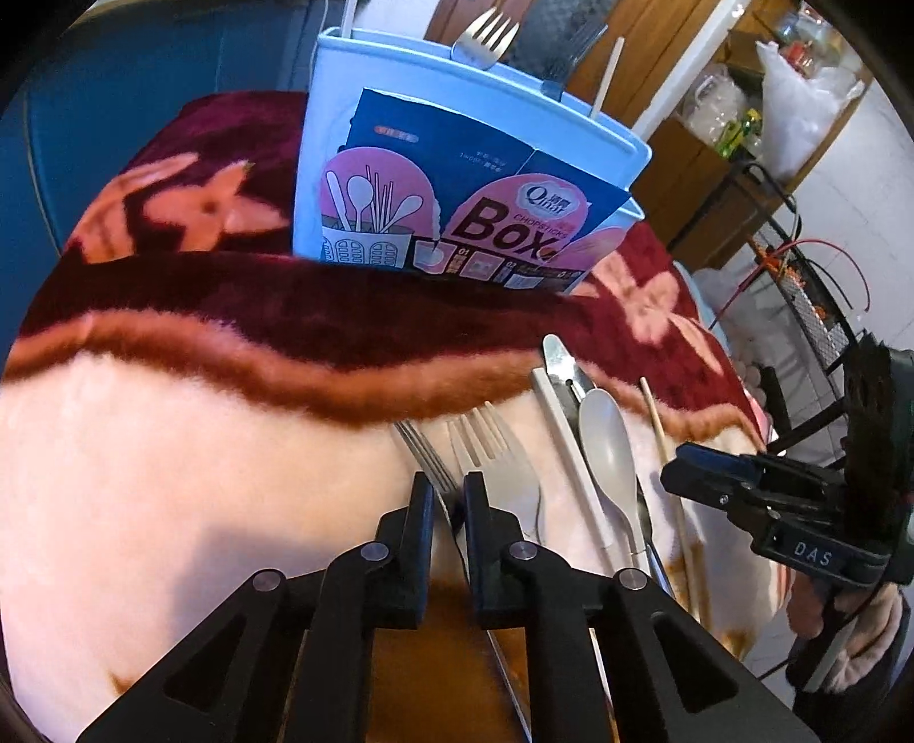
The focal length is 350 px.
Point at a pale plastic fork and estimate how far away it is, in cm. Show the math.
Pixel: (484, 442)
Edges: (462, 415), (543, 533)
Size in pixels = sqrt((543 - 462)^2 + (533 - 415)^2) = 143 px
Real size ≈ 5.9 cm
Depth = focal length * real size / size in pixels = 350 * 5.9 / 143 = 14.4 cm
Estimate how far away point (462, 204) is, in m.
0.132
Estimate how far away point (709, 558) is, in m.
0.153
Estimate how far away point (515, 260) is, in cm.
17.3
